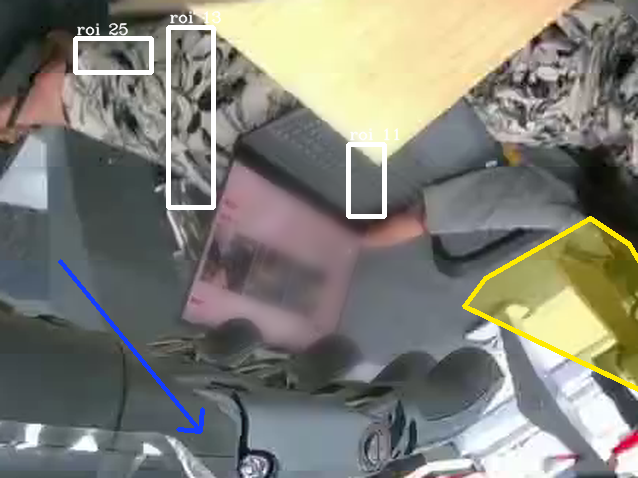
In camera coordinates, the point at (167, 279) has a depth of 119 cm.
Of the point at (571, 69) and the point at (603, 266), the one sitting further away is the point at (603, 266).
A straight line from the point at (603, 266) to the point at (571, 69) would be 119 cm long.
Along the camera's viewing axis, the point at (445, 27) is 49 cm out.
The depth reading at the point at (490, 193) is 94 cm.
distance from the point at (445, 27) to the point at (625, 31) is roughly 24 cm
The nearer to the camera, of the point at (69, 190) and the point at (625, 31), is the point at (625, 31).
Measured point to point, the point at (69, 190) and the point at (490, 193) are 77 cm apart.
